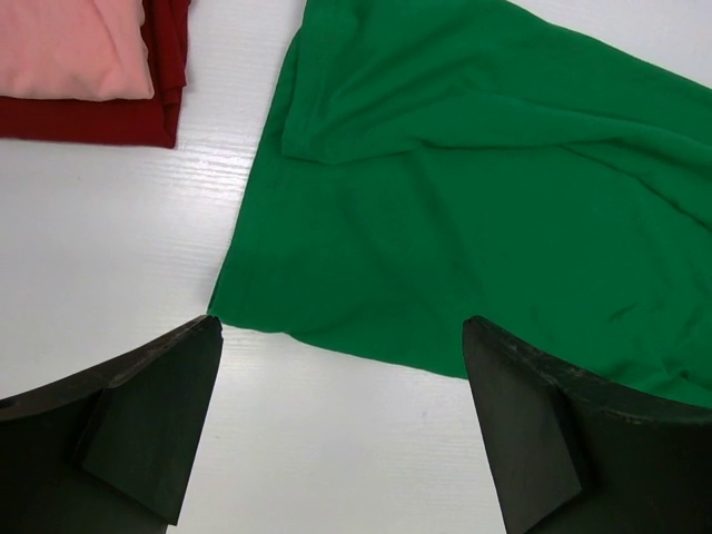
The green t-shirt near <465, 160>: how far in front of the fingers, along the direction the hand points (mm)? Digits only.

188

Find the left/right offset of the pink t-shirt near <68, 49> relative to the tips of the gripper. Measure in mm. Digits only. Count left as positive.

162

is the green t-shirt near <465, 160> on the gripper's right side

yep

camera to the pink t-shirt near <68, 49> distance pls
Measure in mm. Digits only.

250

